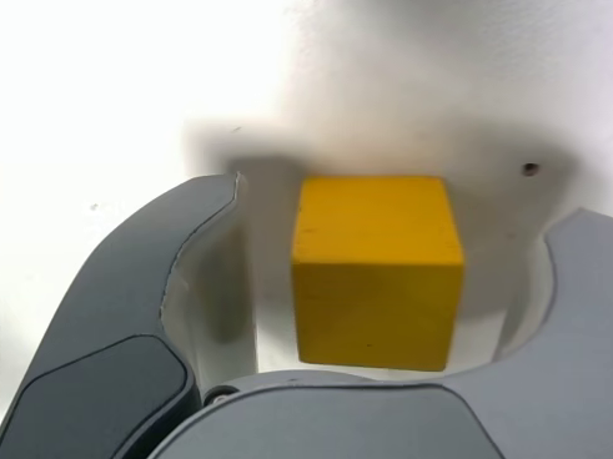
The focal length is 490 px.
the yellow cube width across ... 0.04m.
